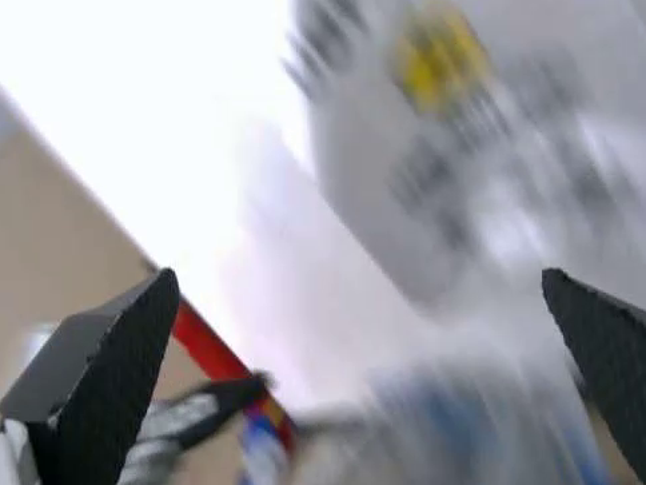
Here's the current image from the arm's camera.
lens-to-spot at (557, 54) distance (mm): 286
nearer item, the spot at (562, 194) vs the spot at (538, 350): spot at (562, 194)
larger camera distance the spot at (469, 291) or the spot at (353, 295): spot at (353, 295)
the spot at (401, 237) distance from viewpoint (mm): 445
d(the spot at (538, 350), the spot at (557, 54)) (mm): 318
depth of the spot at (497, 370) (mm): 578
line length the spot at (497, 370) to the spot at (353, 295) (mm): 210
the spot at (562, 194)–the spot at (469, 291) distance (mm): 190
